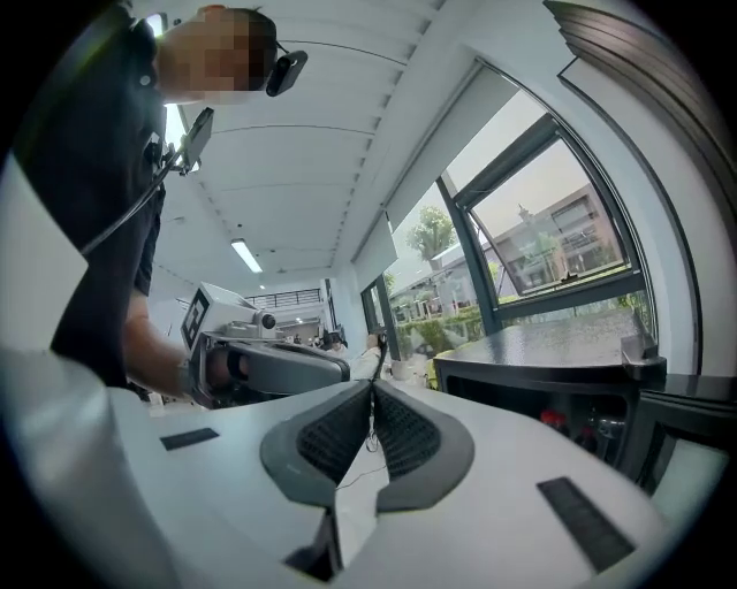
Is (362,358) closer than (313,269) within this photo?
Yes

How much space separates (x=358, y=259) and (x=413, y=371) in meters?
2.13

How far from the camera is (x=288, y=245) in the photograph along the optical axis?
296.4 cm

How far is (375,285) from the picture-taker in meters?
2.82

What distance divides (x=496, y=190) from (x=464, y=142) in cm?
39.3

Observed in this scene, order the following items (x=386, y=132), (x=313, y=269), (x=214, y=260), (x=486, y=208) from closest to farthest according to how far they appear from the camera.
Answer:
1. (x=486, y=208)
2. (x=386, y=132)
3. (x=214, y=260)
4. (x=313, y=269)

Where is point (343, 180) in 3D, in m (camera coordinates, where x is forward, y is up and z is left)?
(1.864, 1.371, 0.328)

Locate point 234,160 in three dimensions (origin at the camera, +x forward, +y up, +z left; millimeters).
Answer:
(1173, 1293, 1323)

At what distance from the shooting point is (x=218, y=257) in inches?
99.04

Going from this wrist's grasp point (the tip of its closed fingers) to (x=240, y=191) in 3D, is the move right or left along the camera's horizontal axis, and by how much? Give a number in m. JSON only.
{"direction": "left", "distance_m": 1.497}

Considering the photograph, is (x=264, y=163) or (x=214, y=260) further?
(x=214, y=260)

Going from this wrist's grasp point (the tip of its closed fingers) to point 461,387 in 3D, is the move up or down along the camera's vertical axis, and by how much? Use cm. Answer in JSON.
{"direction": "down", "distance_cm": 15.3}

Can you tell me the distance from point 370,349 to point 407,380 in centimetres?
58.9

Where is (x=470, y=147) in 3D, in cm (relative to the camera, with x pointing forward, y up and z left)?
(91.3, 103.2, -70.1)

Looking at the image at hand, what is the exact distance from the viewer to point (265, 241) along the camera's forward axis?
2623 mm

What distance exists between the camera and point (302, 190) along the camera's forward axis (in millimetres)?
1859

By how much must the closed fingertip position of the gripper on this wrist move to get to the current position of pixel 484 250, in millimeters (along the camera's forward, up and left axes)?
(926, 346, -767)

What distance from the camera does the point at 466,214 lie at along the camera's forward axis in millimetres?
1081

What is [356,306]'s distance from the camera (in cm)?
337.7

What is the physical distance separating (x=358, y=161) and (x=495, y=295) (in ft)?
6.09

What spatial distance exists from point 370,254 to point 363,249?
0.31 m

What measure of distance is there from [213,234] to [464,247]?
3.15m

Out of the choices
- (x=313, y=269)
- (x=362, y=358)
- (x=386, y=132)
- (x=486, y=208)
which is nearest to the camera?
(x=486, y=208)

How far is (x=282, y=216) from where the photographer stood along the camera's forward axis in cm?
222.0

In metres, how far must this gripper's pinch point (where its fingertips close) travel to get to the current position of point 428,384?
1.46

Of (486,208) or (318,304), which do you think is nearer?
(486,208)

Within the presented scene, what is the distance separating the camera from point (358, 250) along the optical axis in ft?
10.00
